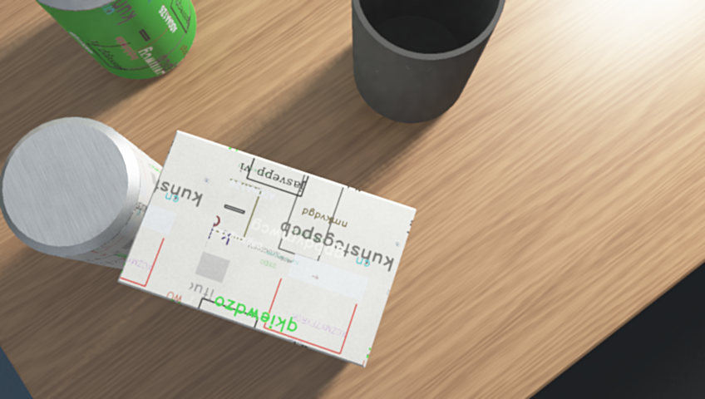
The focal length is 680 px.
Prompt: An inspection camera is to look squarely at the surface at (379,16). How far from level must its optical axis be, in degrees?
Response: 1

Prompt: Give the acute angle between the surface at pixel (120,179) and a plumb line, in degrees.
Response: 90

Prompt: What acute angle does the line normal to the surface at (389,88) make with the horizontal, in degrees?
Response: 0

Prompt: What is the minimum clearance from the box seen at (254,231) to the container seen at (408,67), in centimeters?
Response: 7.9

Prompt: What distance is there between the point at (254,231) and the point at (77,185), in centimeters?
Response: 10.0

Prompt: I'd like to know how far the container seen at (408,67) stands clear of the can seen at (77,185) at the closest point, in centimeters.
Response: 12.7

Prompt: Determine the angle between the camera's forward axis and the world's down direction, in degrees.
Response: 10

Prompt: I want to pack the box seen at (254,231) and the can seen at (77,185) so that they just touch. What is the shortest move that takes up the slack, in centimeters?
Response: 2.0

